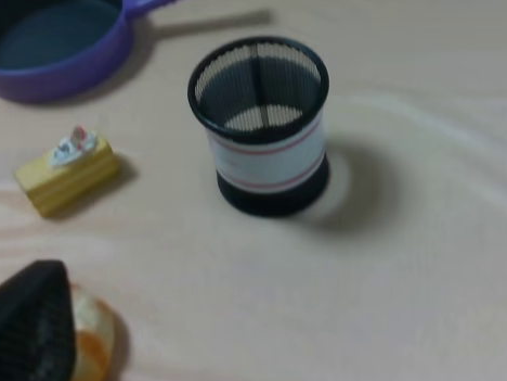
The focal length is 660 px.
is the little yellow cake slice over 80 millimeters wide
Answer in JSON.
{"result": false}
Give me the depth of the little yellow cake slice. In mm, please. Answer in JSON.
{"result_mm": 467}
